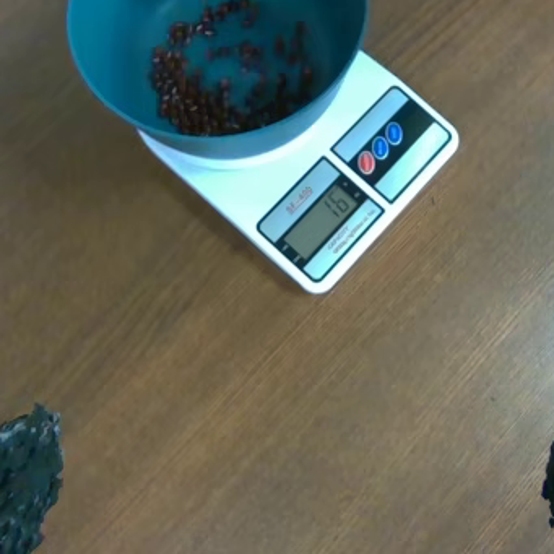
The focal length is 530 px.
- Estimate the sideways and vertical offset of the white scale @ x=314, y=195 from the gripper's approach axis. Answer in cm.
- 0.1 cm to the right and 4.2 cm down
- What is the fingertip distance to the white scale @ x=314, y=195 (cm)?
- 26.7 cm
